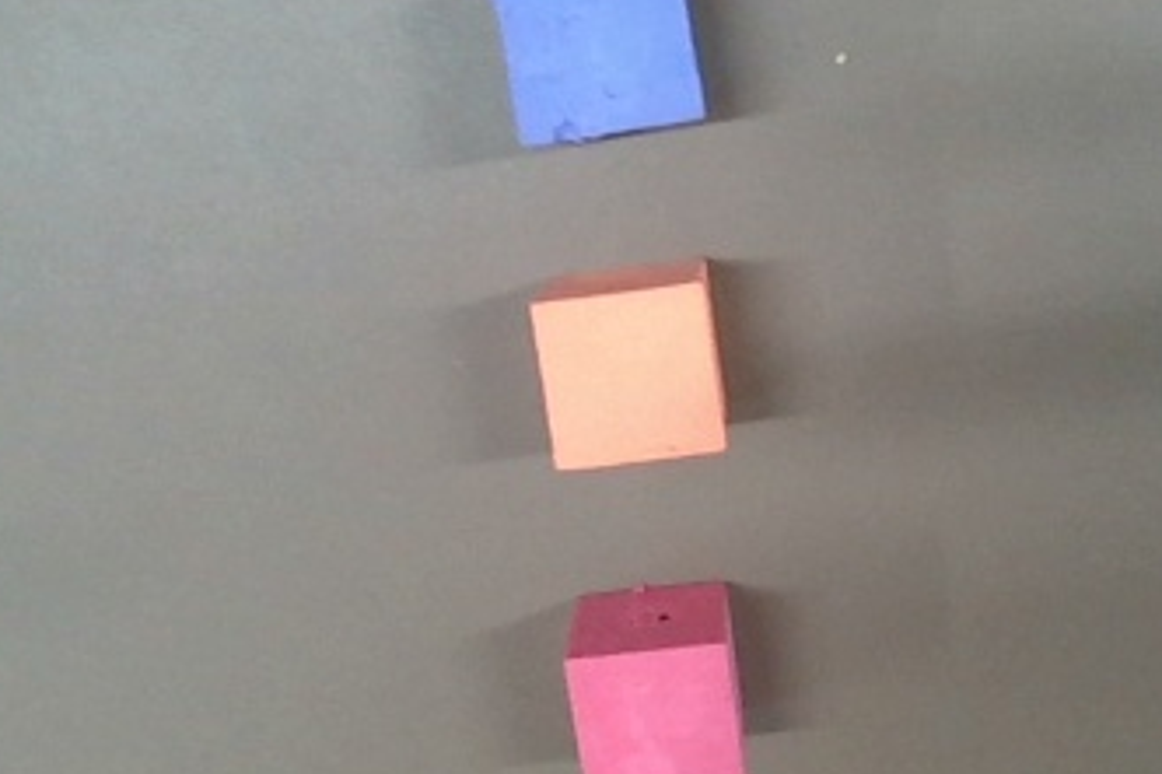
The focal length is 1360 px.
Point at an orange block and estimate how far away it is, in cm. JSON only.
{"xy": [631, 372], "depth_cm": 46.3}
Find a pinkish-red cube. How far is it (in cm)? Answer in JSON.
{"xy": [652, 691], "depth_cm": 49.8}
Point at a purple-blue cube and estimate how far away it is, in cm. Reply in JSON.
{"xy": [593, 40], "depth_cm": 43.9}
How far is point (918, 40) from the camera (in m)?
0.494
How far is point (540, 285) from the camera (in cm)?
51.9
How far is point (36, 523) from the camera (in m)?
0.547
